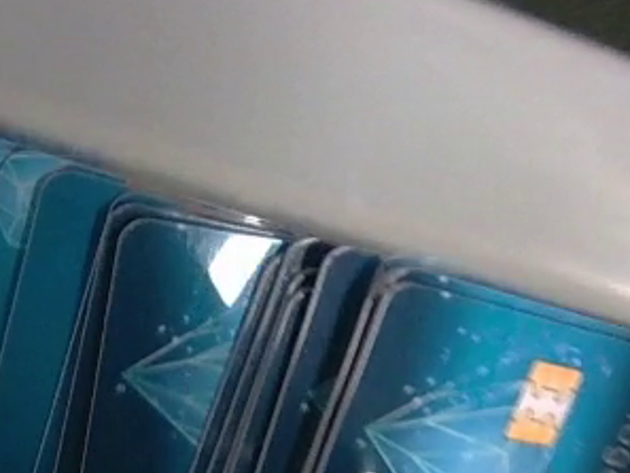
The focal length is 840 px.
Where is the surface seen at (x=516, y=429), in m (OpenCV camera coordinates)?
(0.026, 0.025, 0.104)

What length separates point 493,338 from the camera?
0.100 metres

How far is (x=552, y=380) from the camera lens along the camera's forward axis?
0.340ft

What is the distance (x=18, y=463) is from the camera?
95mm

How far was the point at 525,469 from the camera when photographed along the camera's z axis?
106mm

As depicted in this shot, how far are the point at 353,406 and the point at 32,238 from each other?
0.041m

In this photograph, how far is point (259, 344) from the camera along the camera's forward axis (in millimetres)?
96

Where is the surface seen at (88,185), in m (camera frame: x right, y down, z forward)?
(-0.024, -0.005, 0.090)

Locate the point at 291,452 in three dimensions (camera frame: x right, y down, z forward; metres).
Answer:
(-0.003, 0.026, 0.098)

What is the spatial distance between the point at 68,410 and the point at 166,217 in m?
0.025

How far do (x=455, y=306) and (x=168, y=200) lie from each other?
0.115ft

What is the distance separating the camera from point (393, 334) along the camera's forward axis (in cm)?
9.8

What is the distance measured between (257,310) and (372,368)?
0.015 m

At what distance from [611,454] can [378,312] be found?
0.042 metres

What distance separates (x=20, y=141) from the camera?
0.303 ft

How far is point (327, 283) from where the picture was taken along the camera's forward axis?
9.6 cm

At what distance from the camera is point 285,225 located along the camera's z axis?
95mm

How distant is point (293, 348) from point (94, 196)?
0.028m
